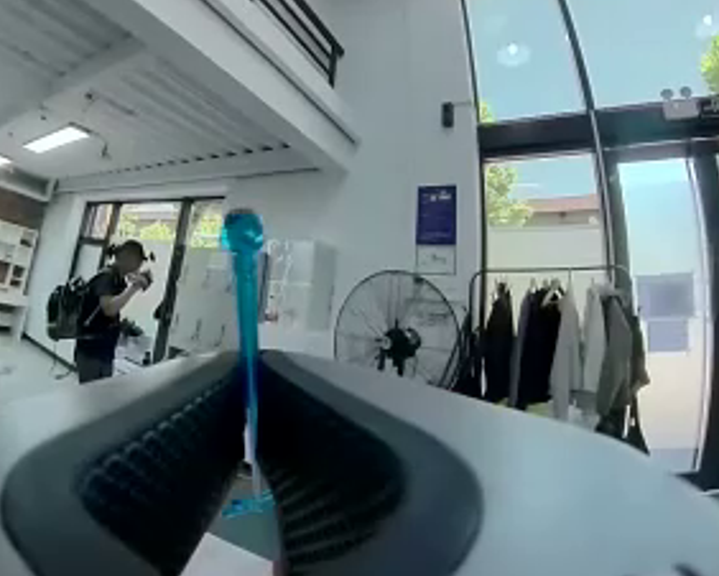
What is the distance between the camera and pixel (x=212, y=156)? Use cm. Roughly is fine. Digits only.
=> 377
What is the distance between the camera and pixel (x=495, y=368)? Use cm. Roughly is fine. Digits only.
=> 250
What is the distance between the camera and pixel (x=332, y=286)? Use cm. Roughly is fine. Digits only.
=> 321
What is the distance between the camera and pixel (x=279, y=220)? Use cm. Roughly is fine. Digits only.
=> 350
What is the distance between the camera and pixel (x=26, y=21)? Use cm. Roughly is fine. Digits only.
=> 141
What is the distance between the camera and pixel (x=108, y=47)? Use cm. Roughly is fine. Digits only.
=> 177
